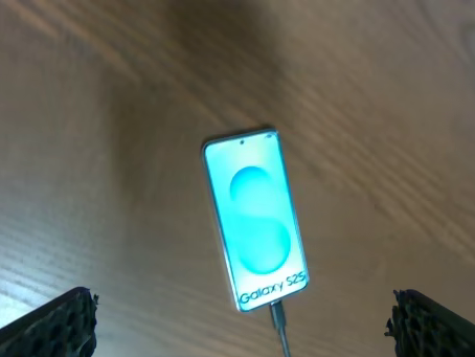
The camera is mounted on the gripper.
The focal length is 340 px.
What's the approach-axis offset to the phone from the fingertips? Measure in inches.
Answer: 7.0 in
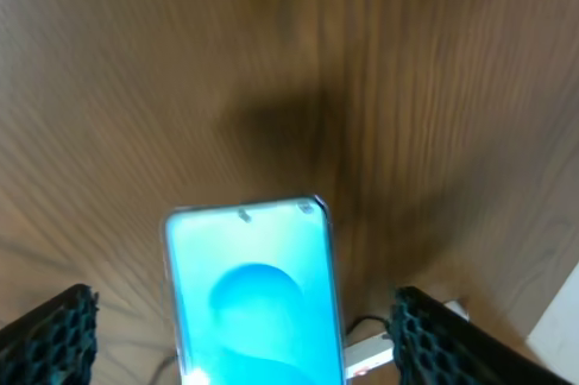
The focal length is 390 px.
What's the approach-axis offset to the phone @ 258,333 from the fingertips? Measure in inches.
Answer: 1.8 in
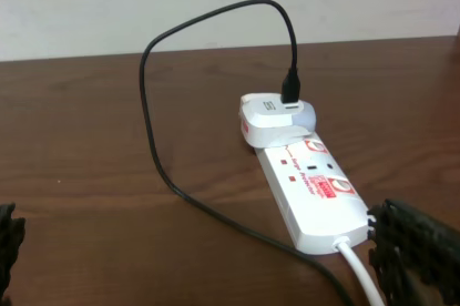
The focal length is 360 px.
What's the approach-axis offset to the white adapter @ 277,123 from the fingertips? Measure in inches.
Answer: 9.0 in
